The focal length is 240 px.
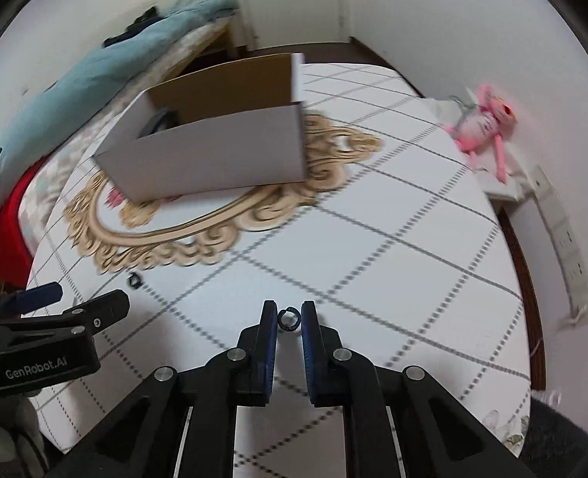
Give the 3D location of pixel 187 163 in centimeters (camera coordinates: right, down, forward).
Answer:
(-8.0, -5.7, 16.1)

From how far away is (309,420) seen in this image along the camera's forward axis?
10.4cm

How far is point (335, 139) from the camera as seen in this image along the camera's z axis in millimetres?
207

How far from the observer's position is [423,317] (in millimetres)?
125

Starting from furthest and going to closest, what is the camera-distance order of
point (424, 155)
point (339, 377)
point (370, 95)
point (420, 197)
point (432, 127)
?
point (370, 95) > point (432, 127) > point (424, 155) > point (420, 197) > point (339, 377)

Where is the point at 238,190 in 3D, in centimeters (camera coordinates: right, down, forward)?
(-4.5, -3.9, 18.6)

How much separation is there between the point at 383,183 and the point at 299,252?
0.291ft

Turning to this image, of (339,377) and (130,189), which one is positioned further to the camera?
(130,189)

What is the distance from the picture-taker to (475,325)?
0.116m

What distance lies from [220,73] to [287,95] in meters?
0.076

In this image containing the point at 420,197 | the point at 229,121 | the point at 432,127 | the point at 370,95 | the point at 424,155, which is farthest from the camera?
the point at 370,95

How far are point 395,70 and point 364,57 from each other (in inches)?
18.08

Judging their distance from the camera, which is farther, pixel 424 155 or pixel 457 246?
pixel 424 155

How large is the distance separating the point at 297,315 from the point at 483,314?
0.424ft

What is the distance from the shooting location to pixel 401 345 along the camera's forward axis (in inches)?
4.70

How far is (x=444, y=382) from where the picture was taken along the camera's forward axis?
10.3cm

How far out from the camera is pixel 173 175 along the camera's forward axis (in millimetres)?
170

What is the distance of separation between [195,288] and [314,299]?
0.079 meters

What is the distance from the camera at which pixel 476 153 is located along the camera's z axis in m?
0.535

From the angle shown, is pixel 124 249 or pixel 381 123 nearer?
pixel 124 249

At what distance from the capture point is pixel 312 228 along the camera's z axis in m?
0.163

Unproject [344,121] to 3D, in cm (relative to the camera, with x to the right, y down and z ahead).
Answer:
(5.3, -12.2, 22.2)

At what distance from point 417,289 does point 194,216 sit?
0.563 ft
